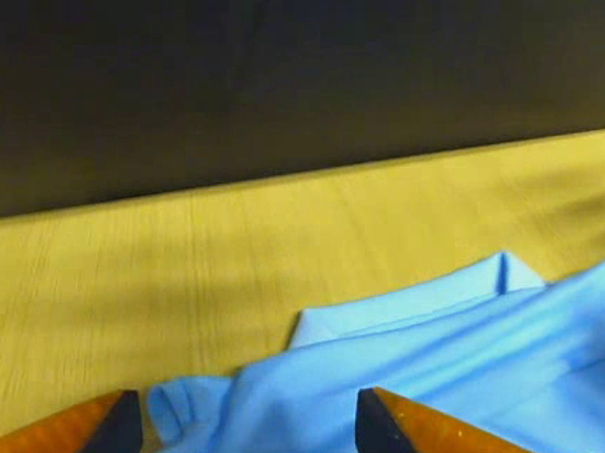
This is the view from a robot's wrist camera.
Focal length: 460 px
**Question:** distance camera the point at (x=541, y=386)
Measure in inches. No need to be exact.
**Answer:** Approximately 8 in.

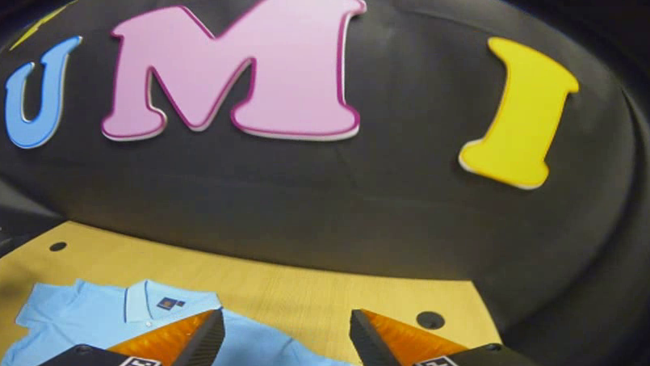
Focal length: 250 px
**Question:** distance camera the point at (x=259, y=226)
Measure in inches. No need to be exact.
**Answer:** Approximately 16 in.

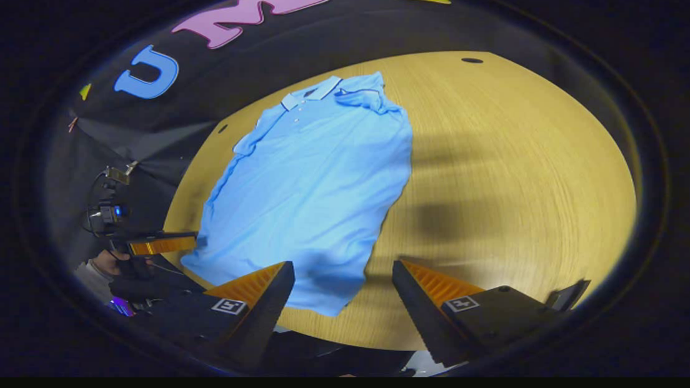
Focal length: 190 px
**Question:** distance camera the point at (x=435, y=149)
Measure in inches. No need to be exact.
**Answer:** Approximately 9 in.

